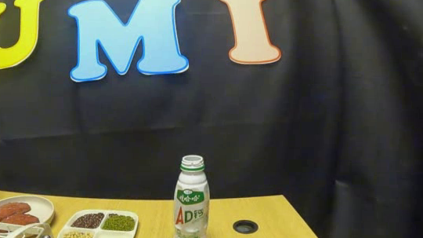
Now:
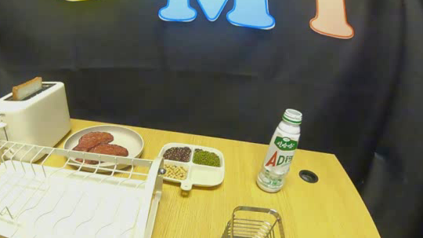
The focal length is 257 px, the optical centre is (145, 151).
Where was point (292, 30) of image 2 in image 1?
[211, 66]
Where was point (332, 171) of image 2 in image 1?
[278, 215]
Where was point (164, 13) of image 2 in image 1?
[75, 74]
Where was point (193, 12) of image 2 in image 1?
[102, 69]
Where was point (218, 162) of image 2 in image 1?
[131, 225]
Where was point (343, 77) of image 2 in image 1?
[279, 106]
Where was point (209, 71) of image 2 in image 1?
[126, 128]
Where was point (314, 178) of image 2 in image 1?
[253, 228]
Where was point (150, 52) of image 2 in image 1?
[65, 115]
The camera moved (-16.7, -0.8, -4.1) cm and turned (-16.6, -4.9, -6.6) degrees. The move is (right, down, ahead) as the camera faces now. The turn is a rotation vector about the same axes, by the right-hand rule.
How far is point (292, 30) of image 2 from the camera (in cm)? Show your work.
In image 1: (211, 66)
Lens distortion: too large to triangulate
Depth by eye ~ 60.0 cm
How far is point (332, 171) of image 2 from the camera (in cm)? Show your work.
In image 1: (278, 215)
Lens distortion: too large to triangulate
Depth by eye ~ 57.4 cm
